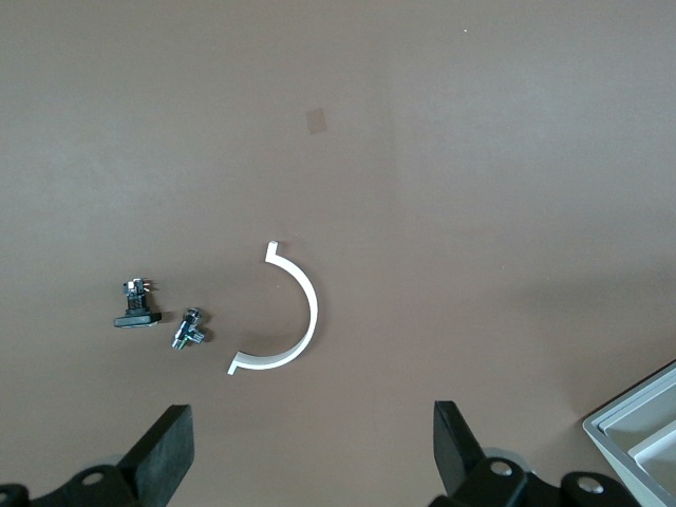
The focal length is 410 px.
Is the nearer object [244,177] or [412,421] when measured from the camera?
[244,177]

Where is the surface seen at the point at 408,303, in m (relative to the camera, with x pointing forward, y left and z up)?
(0.562, -0.092, -0.062)

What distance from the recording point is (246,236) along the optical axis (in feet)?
1.807

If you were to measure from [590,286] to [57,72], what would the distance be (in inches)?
29.79

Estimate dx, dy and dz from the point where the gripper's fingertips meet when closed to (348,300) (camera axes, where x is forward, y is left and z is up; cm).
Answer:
(39.8, -2.0, 0.4)

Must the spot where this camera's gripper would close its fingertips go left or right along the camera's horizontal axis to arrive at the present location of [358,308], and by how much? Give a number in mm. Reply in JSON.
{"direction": "right", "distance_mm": 34}

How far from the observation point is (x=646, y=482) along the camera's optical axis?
458 millimetres

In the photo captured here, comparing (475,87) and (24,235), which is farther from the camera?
(24,235)

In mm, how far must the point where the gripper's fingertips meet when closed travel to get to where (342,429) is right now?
470

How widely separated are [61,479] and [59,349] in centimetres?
20.9

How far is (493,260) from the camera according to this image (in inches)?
21.62

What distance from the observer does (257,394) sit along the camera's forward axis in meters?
0.589

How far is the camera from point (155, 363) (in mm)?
584

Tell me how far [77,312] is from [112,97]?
29.8 centimetres

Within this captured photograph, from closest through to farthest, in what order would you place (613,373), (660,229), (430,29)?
(430,29)
(660,229)
(613,373)

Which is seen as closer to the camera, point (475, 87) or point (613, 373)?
point (475, 87)

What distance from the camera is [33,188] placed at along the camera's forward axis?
0.546 meters

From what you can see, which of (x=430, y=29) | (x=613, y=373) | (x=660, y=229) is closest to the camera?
(x=430, y=29)

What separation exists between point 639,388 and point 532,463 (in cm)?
18.3

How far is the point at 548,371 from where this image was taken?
1.882 feet

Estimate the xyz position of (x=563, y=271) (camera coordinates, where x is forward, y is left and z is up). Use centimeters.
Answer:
(55.0, -30.0, -1.9)

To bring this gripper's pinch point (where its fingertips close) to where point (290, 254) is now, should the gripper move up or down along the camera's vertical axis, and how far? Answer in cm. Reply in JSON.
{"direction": "up", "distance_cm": 6.8}

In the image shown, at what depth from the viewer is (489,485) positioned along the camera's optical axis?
0.098 meters

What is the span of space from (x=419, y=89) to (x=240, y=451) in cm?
56.6

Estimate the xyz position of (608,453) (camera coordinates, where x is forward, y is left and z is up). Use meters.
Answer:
(0.516, -0.340, -0.249)

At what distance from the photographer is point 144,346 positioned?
1.904 ft

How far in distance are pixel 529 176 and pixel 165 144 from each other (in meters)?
0.477
